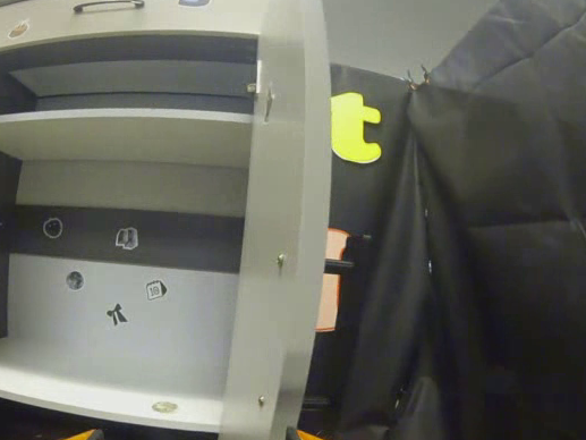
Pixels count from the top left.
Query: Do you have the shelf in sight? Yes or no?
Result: yes
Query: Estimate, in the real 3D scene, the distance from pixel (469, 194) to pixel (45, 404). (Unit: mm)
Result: I'd say 983 millimetres.
